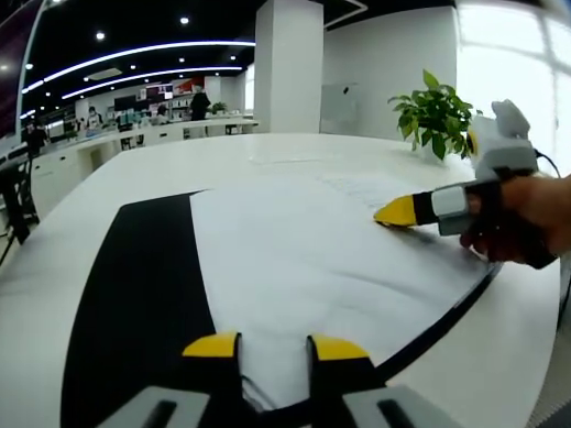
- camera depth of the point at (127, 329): 4.3 inches
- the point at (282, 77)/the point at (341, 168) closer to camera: the point at (341, 168)
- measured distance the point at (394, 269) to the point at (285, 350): 4.3 inches
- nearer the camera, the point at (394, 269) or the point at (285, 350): the point at (285, 350)
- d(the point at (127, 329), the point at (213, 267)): 3.3 inches
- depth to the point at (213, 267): 6.8 inches
